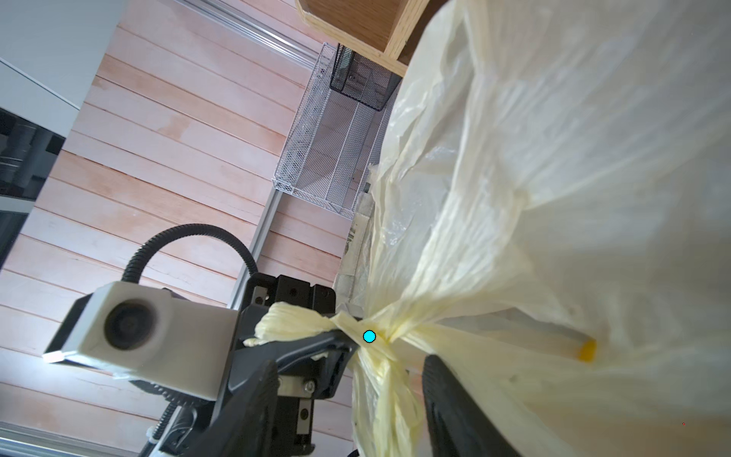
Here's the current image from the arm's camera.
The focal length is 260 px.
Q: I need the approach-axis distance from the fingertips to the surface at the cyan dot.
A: 0.014 m.
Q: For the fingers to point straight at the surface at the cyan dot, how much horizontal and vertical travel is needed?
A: Right by 0.010 m, up by 0.000 m.
